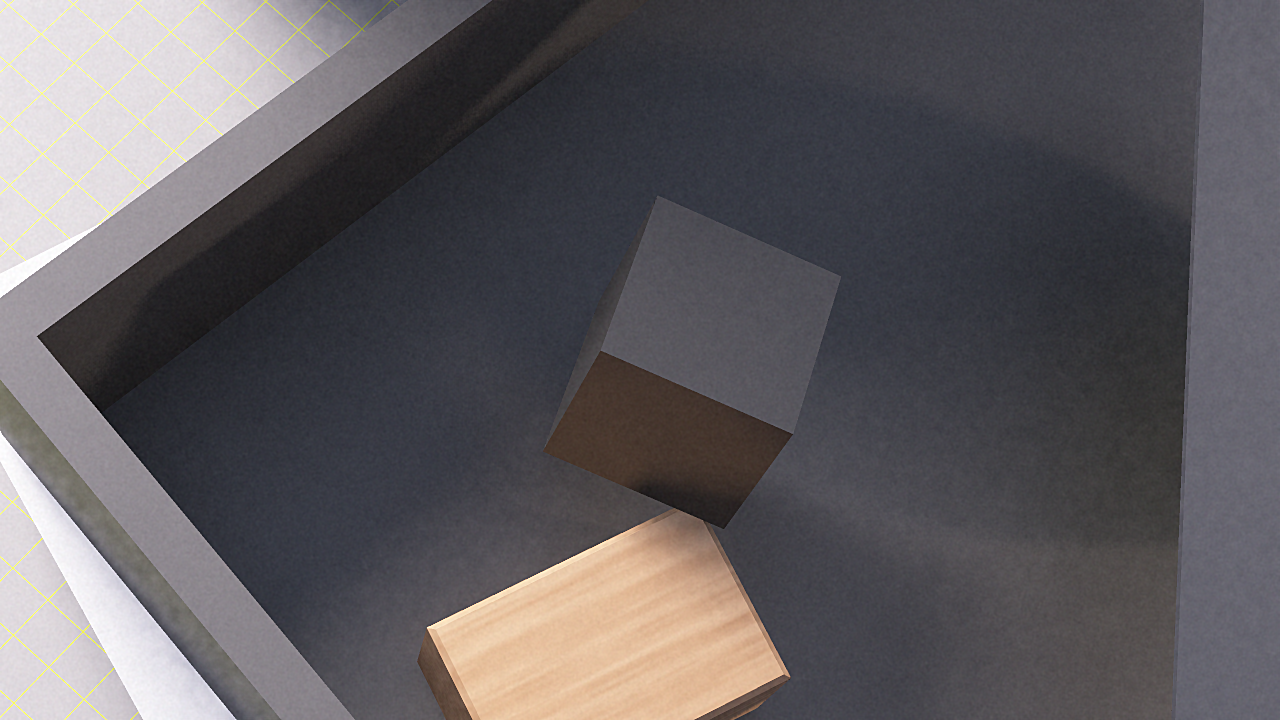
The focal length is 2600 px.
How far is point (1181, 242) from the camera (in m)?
0.576
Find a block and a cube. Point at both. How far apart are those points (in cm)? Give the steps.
Block: at (611, 637), depth ≈ 49.4 cm
Cube: at (694, 364), depth ≈ 47.2 cm
Gap in the image plane ≈ 5.4 cm
Depth gap = 49.4 - 47.2 = 2.2 cm
Total distance = √(gap in the image plane² + depth gap²) = √(5.4² + 2.2²) = 5.8 cm
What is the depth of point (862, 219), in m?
0.568
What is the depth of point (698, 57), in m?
0.573
